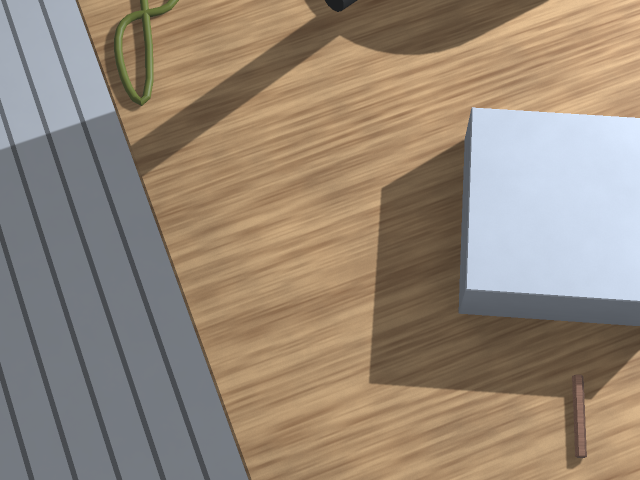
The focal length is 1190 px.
the point at column 563, row 170 depth value (metres) = 0.854
the point at column 90, row 381 camera depth (metres) = 1.666
the point at column 530, row 304 distance from lens (metres) = 0.837
distance from the point at column 530, row 304 to the point at column 90, row 381 (metres) = 0.966
Distance (the point at column 590, row 223, the point at column 509, row 264) (metres) = 0.066
